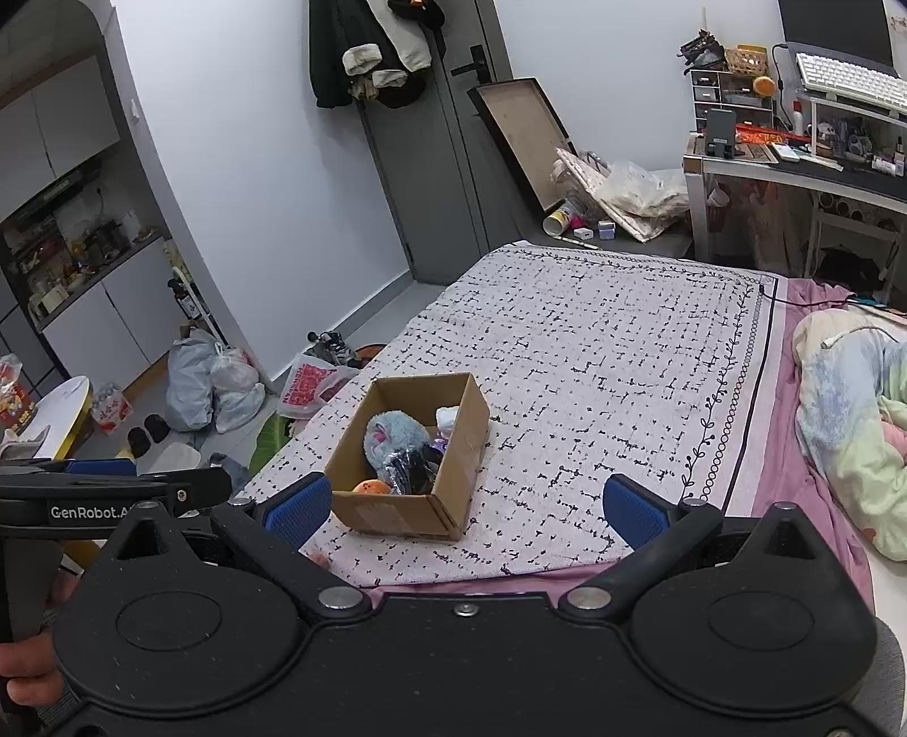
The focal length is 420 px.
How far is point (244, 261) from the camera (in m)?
1.39
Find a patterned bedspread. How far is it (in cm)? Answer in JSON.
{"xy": [640, 367], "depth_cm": 58.7}
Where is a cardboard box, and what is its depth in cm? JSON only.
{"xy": [436, 515], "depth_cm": 42.3}
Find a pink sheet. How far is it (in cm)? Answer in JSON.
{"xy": [788, 479], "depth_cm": 36.8}
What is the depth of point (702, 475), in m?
0.43
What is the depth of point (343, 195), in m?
1.67
